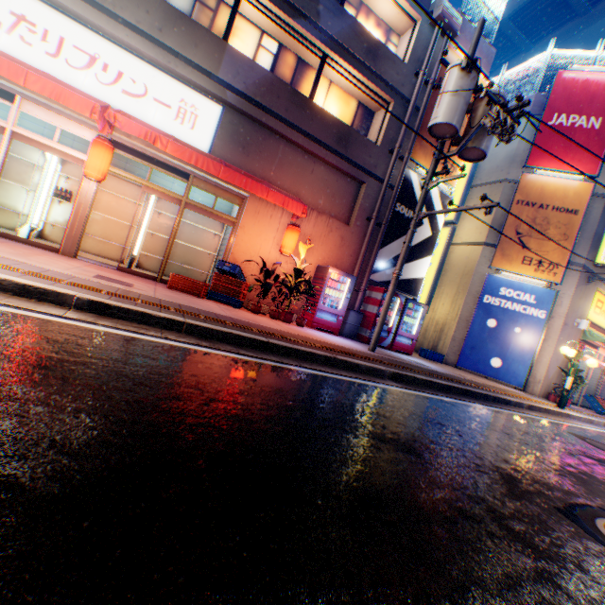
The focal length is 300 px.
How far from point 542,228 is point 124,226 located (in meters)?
16.2

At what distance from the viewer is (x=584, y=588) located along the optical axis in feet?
5.82

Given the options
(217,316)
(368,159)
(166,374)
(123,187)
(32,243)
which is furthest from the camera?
(368,159)

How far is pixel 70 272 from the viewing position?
5379 mm

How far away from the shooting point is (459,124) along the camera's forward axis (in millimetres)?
7652

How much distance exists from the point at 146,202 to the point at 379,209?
7.74 meters

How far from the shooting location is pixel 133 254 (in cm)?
962

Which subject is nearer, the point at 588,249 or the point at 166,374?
the point at 166,374

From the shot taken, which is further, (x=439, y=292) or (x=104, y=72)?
(x=439, y=292)

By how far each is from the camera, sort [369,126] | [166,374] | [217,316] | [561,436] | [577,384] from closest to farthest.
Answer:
1. [166,374]
2. [217,316]
3. [561,436]
4. [369,126]
5. [577,384]

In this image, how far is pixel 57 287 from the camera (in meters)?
3.92

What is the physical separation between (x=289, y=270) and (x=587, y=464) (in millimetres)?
8015

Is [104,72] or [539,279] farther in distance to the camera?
[539,279]

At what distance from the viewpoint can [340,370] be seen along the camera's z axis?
5.69m

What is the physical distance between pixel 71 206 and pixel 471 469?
1114 centimetres

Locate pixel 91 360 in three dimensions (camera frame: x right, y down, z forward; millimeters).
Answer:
(-1835, 505, 2627)

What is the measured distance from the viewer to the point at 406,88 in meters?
10.8

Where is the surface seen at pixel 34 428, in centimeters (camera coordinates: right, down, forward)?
(-141, 67, 159)

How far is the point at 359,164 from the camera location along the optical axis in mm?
10445

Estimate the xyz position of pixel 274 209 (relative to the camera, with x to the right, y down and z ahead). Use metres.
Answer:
(-0.87, -2.90, 9.44)

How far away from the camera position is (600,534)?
8.29 feet

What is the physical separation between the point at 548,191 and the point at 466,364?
8176 millimetres

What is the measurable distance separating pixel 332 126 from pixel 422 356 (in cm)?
985
